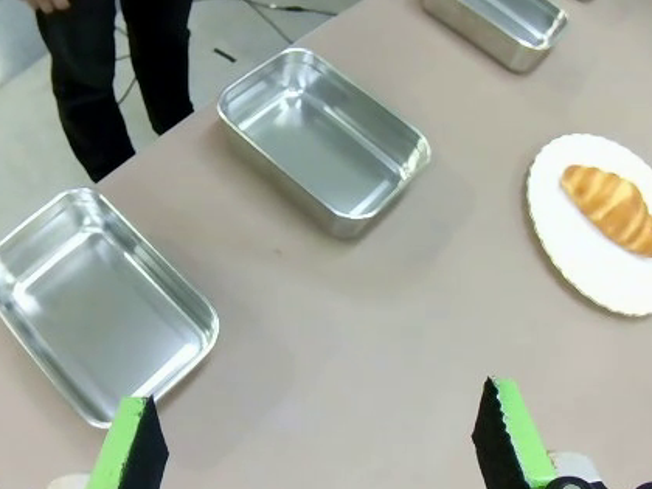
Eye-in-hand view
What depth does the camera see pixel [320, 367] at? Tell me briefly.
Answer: Depth: 45.9 cm.
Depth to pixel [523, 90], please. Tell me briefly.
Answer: Its depth is about 65.0 cm.
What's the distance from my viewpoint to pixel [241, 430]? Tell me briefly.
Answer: Roughly 42.5 cm.
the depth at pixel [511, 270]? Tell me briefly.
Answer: Roughly 53.2 cm from the viewpoint.
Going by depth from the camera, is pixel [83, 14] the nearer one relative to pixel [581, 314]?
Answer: nope
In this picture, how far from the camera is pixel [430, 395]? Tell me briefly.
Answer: 46.4 cm or so.
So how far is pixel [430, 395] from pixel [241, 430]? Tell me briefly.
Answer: It's about 16.2 cm.
